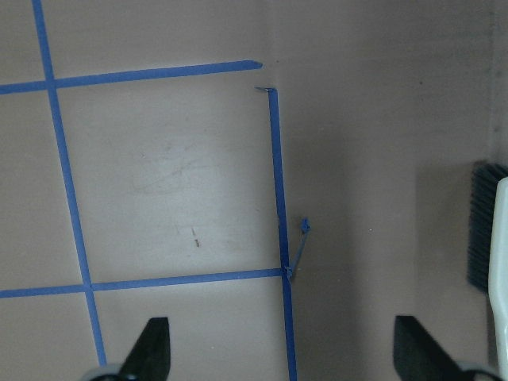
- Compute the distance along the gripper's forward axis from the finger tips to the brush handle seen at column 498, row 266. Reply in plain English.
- Ignoring sideways offset, the brush handle seen at column 498, row 266 is ahead of the fingertips along the approach axis by 22.2cm.
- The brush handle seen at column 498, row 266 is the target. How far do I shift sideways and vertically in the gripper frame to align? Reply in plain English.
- In the gripper's frame, pointing the fingers straight at the brush handle seen at column 498, row 266 calls for a shift of 23.9cm right and 4.5cm down.
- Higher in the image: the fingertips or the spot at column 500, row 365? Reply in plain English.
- The fingertips are higher in the image.
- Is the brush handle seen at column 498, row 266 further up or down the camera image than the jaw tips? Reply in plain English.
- In the camera image, the brush handle seen at column 498, row 266 appears further up.
